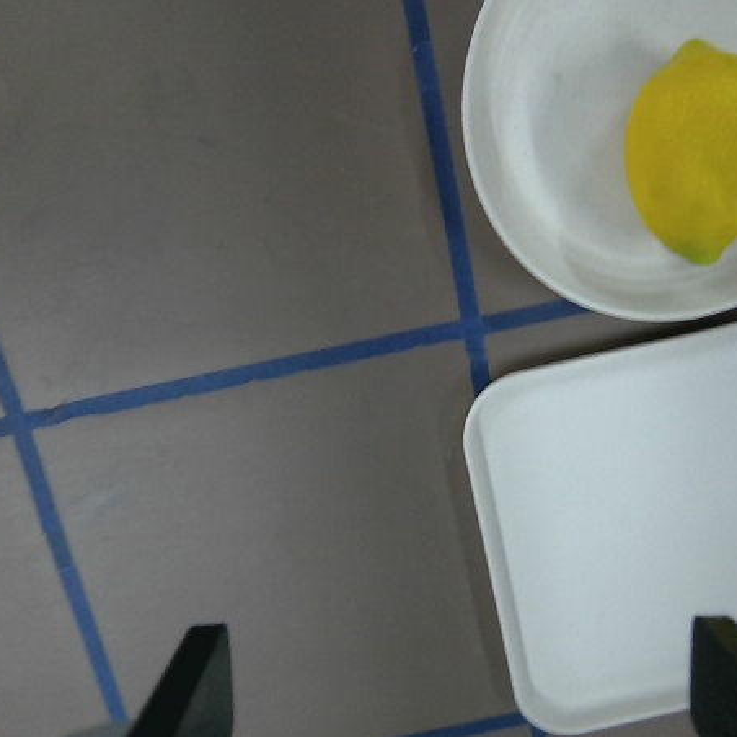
Does the end effector need a leftward or rightward shift to align with the bowl at [568, 44]? Format: JSON
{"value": "right"}
Lateral offset direction of the lemon at [706, 134] relative to the TCP: left or right? Format: JSON
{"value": "right"}
What's the remaining forward stroke to the lemon at [706, 134], in inches? A rough figure will do. Format: JSON
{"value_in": 7}
What's the approach distance from the fingertips to the bowl at [568, 44], in inches? A rough figure will do. Format: JSON
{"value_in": 7}
To get the lemon at [706, 134] straight ahead of the gripper, up or down in its camera view? Format: JSON
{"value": "up"}
To get the bowl at [568, 44] straight ahead of the gripper, up or down in its camera view? Format: JSON
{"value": "up"}
